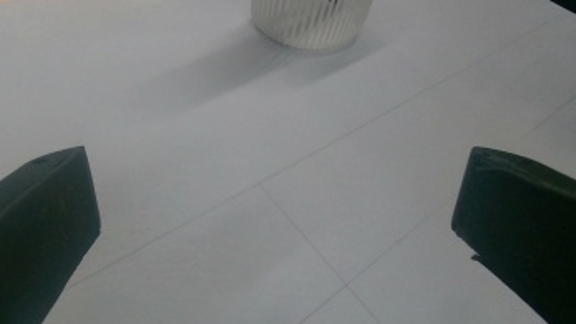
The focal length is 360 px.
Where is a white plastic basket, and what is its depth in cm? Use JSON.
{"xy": [314, 22], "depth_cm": 33.2}
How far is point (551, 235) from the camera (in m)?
0.065
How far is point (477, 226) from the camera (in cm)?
8.0
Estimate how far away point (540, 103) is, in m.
0.369
